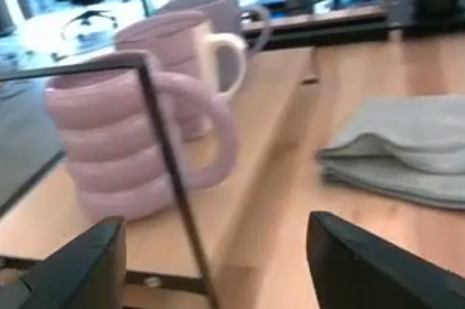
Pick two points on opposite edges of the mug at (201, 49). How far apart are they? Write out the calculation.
Actual size: about 11.1 cm
Endpoints: (139, 21), (245, 70)
Size in pixels = sqrt((245 - 139)^2 + (70 - 21)^2) = 117 px
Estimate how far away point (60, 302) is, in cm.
6.6
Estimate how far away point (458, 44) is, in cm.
61.7
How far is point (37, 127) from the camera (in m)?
3.170
